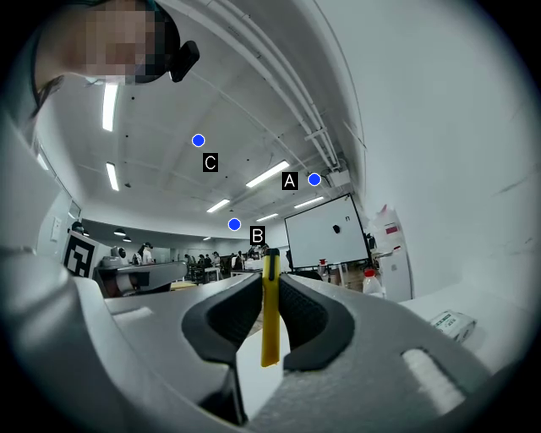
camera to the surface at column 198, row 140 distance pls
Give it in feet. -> 8.1
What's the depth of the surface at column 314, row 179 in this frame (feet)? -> 13.8
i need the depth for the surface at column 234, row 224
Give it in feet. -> 19.5
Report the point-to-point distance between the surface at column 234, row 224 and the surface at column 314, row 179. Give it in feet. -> 13.3
